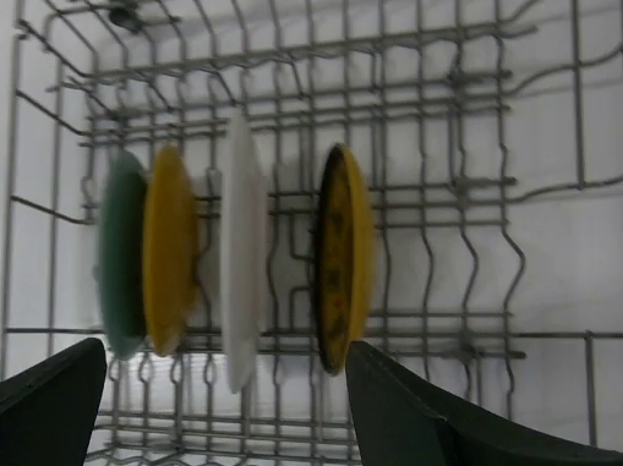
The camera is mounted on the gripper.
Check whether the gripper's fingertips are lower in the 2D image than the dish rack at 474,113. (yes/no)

Yes

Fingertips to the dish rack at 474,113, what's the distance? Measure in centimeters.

Roughly 32.8 centimeters

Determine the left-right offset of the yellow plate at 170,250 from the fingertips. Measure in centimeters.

Left: 3.8 centimeters

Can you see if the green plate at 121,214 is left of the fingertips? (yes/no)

Yes

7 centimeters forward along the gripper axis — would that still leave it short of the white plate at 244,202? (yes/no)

Yes

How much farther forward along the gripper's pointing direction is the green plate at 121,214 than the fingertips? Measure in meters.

Roughly 0.136 meters

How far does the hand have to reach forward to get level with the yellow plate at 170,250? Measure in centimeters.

Roughly 12.3 centimeters

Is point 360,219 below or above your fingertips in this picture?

Above

